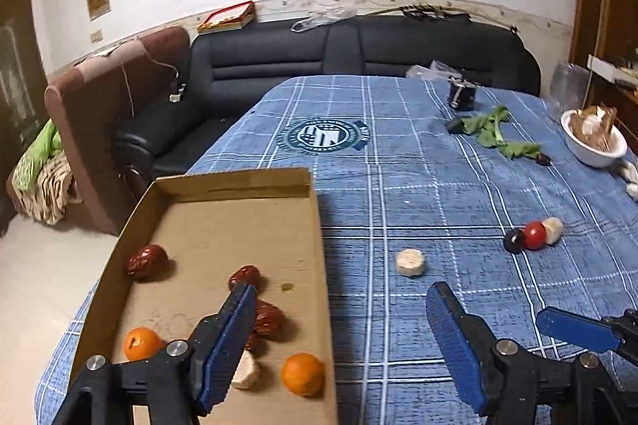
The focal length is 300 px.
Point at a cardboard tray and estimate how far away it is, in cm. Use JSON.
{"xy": [221, 222], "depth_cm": 32.9}
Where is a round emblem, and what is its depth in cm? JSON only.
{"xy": [320, 135], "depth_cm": 50.0}
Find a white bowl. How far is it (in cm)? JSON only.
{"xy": [591, 158], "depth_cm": 39.7}
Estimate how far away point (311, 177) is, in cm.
34.3
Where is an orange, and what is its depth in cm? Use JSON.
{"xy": [304, 371], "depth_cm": 17.9}
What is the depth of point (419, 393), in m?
0.191
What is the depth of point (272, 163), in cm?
43.1
